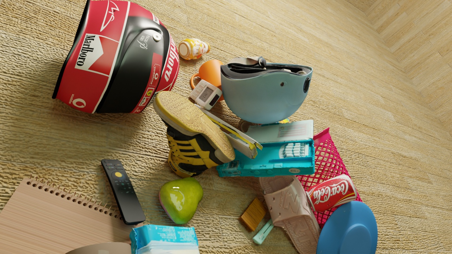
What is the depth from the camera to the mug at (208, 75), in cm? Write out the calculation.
Opposite edges: (190, 77), (220, 77)
True size parallel to the image plane: about 8.7 cm
Size in pixels = 220 - 190 = 30 px
Focal length: about 320 px
Depth = focal length * true size / size in pixels = 320 * 8.7 / 30 = 92.8 cm
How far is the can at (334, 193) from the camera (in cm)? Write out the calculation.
Opposite edges: (309, 201), (354, 184)
True size parallel to the image plane: about 11.3 cm
Size in pixels = sqrt((354 - 309)^2 + (201 - 184)^2) = 48 px
Depth = focal length * true size / size in pixels = 320 * 11.3 / 48 = 75.3 cm
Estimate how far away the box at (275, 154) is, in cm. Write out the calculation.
Opposite edges: (216, 167), (314, 162)
True size parallel to the image plane: about 24.4 cm
Size in pixels = sqrt((314 - 216)^2 + (167 - 162)^2) = 98 px
Depth = focal length * true size / size in pixels = 320 * 24.4 / 98 = 79.7 cm
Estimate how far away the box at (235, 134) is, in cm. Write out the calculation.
Opposite edges: (194, 104), (262, 147)
True size parallel to the image plane: about 19.5 cm
Size in pixels = sqrt((262 - 194)^2 + (147 - 104)^2) = 80 px
Depth = focal length * true size / size in pixels = 320 * 19.5 / 80 = 78.0 cm
